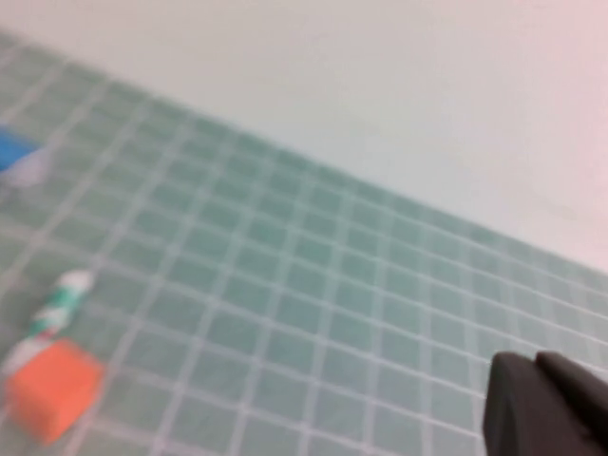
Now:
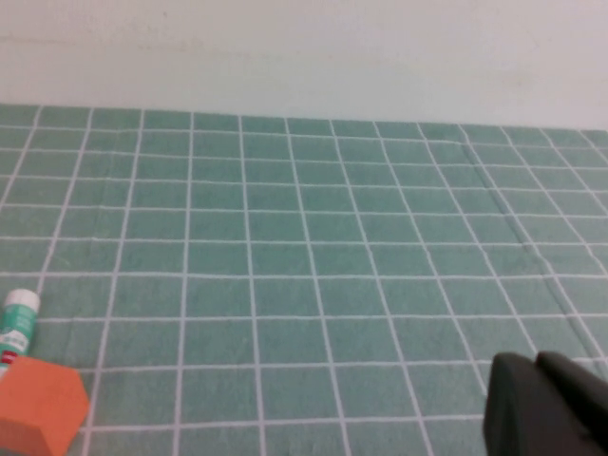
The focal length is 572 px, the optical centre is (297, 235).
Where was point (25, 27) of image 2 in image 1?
[153, 30]
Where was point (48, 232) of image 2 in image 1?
[114, 222]
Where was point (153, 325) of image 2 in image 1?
[174, 339]
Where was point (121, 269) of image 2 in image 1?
[163, 277]
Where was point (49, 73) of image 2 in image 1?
[159, 74]
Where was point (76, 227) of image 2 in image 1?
[137, 225]
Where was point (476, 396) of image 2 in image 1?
out of view
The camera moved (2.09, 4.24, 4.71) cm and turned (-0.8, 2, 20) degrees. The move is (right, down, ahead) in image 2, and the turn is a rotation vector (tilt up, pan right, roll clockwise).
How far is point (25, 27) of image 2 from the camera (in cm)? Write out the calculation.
Same point in image 1: (153, 30)
Lens distortion: small
Corrected for the turn = (153, 30) rotated by (0.8, -2, -20) degrees = (67, 85)
Parallax in y = 85 - 27 = 58 px
Pixels from centre = 85 - 235 = -150 px
Depth = (focal length * move down - pixels from centre * move ahead) / parallax = (572 * 4.24 - (-150) * 4.71) / 58 = (2425.28 - (-706.5)) / 58 = 3131.78 / 58 = 54.0 cm
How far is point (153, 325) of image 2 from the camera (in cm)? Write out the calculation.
Same point in image 1: (174, 339)
Lens distortion: small
Corrected for the turn = (174, 339) rotated by (0.8, -2, -20) degrees = (196, 371)
Parallax in y = 371 - 325 = 46 px
Pixels from centre = 371 - 235 = 136 px
Depth = (focal length * move down - pixels from centre * move ahead) / parallax = (572 * 4.24 - 136 * 4.71) / 46 = (2425.28 - 640.56) / 46 = 1784.72 / 46 = 38.8 cm
